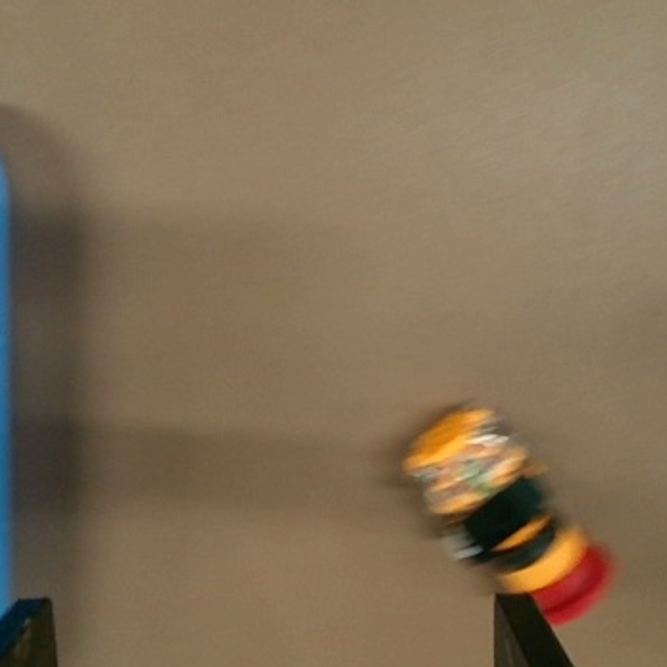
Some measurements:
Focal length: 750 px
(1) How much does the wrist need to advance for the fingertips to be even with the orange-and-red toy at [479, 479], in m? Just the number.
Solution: 0.088
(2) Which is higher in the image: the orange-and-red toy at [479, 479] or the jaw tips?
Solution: The orange-and-red toy at [479, 479].
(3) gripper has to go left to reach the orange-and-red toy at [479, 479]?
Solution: No.
